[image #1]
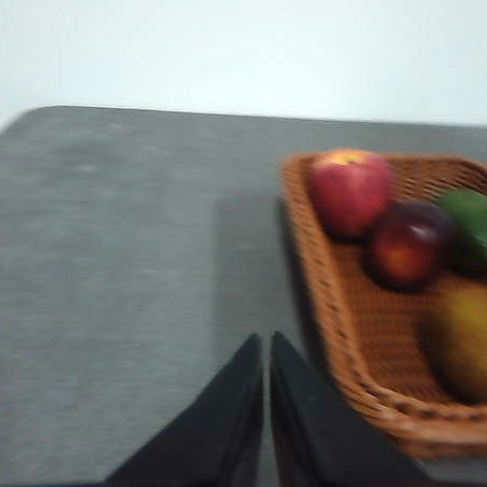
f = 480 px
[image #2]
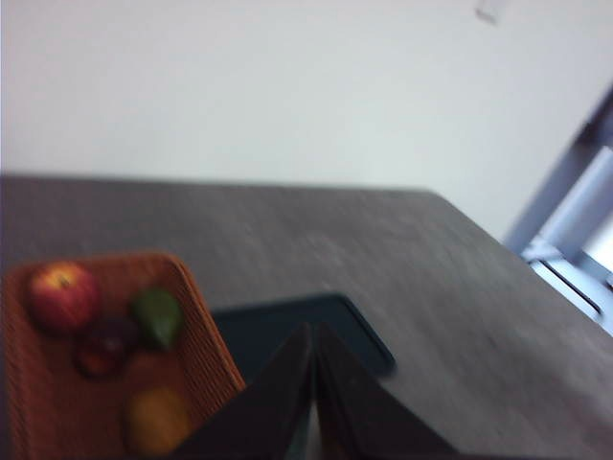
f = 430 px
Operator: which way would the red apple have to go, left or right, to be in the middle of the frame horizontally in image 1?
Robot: left
